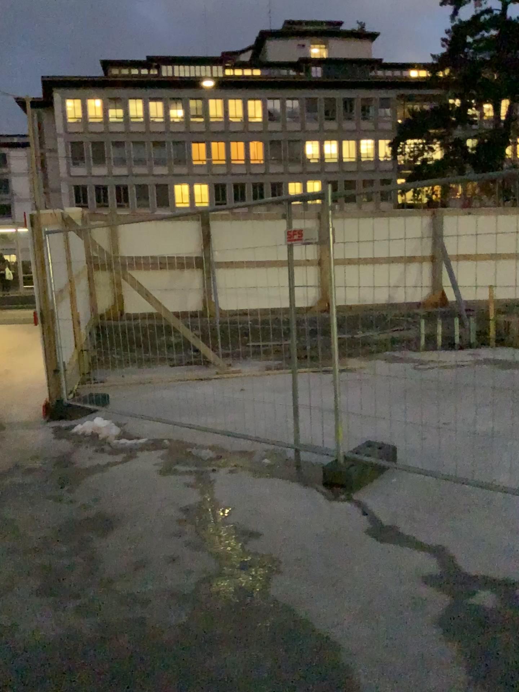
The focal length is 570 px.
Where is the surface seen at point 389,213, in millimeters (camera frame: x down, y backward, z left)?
(-776, -3557, -813)

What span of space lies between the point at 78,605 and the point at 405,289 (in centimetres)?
251

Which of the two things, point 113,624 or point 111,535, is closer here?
point 113,624

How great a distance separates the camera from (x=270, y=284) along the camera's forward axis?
4.18 metres

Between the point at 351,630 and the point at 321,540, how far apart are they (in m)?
0.78

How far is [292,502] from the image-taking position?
3.68 m

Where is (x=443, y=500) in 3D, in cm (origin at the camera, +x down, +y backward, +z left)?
(102, -360, -116)

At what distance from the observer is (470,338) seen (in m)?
3.36

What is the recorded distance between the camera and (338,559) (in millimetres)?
2951

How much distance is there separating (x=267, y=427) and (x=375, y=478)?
0.91 metres

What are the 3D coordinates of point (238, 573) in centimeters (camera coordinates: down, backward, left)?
(117, -285, 10)

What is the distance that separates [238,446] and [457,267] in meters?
2.28

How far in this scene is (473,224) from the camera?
3.26m

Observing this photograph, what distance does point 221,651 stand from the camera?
2.28 metres

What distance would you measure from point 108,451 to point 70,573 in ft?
6.56

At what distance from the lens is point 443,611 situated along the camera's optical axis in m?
2.51

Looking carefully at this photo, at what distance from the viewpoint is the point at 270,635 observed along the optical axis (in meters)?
2.37

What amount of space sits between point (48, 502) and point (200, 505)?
1.02m

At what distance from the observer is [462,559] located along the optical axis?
2918mm
